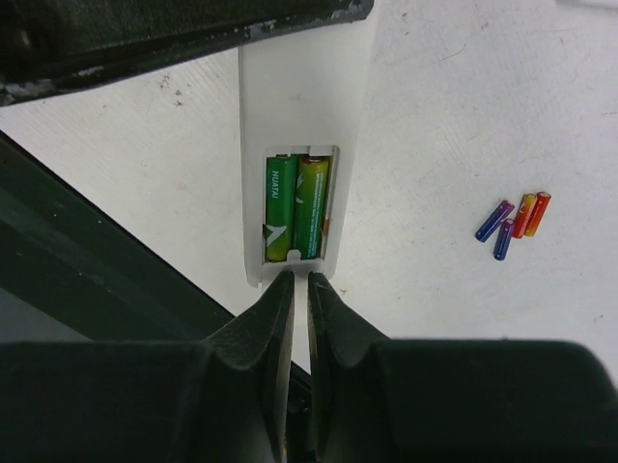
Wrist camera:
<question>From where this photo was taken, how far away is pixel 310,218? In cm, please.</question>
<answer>approximately 13.1cm</answer>
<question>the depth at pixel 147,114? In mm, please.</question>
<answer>approximately 273mm</answer>
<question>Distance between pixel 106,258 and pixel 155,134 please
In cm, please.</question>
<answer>approximately 13.3cm</answer>
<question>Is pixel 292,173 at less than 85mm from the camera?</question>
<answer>no</answer>
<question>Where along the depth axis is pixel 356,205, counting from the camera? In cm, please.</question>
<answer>approximately 33.1cm</answer>
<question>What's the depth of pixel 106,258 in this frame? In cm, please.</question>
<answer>approximately 34.3cm</answer>
